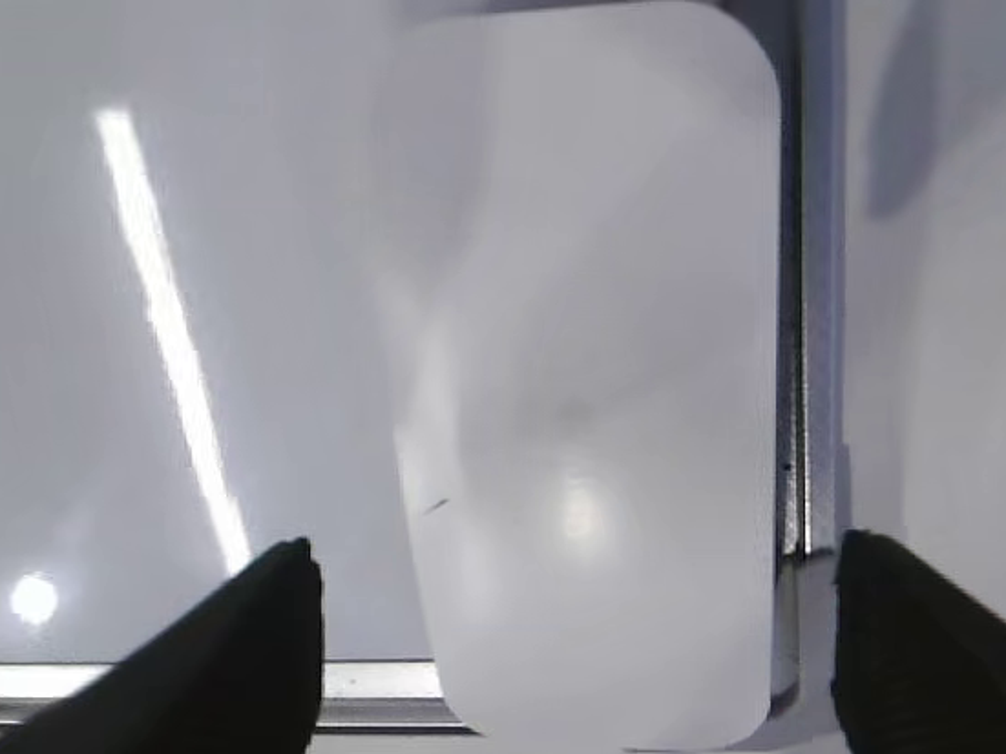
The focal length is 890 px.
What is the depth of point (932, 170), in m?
0.15
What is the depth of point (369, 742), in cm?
22.8
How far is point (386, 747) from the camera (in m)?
0.23
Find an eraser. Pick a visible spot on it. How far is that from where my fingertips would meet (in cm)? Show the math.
Where the fingertips would meet: pixel (574, 592), depth ≈ 12.1 cm
Eraser: pixel (581, 367), depth ≈ 13.4 cm
Ahead = object depth − fingertip depth = 13.4 − 12.1 = 1.3 cm
Right of the fingertips ≈ 0.1 cm
Down from the fingertips ≈ -3.1 cm
Distance = √(ahead² + right² + down²) = √(1.3² + 0.1² + (-3.1)²) = 3.4 cm
